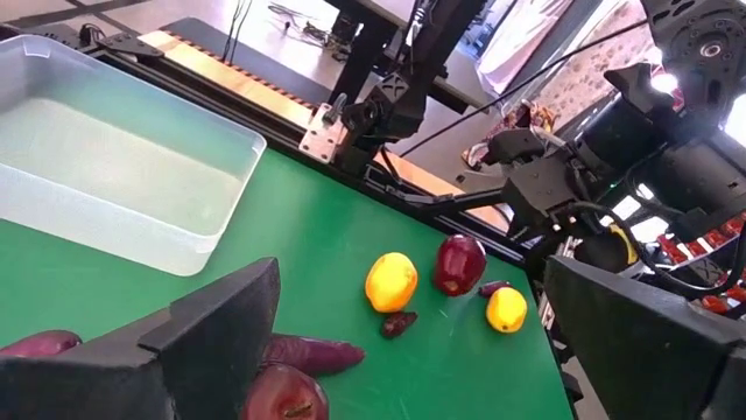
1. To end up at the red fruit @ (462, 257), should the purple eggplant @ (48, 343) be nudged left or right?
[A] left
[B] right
B
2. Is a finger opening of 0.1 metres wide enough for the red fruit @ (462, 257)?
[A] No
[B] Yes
B
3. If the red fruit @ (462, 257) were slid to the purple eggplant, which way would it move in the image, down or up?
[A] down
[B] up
A
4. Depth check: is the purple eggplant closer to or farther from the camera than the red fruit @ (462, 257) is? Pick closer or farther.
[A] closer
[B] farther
A
